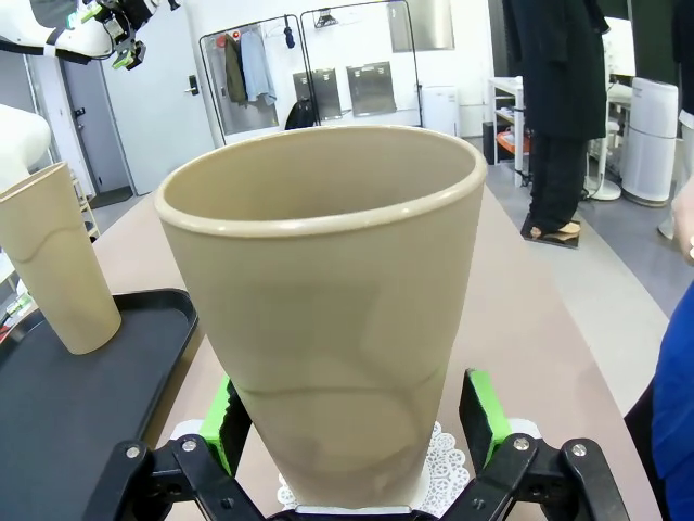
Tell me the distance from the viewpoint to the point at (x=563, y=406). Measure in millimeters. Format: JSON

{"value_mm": 198}

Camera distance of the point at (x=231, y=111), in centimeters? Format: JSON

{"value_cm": 362.4}

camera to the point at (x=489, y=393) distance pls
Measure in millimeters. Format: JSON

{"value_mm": 117}

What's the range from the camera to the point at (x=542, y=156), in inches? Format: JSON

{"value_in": 73.3}

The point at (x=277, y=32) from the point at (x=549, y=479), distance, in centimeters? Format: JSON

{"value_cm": 394.9}

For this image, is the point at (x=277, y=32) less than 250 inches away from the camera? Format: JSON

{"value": true}

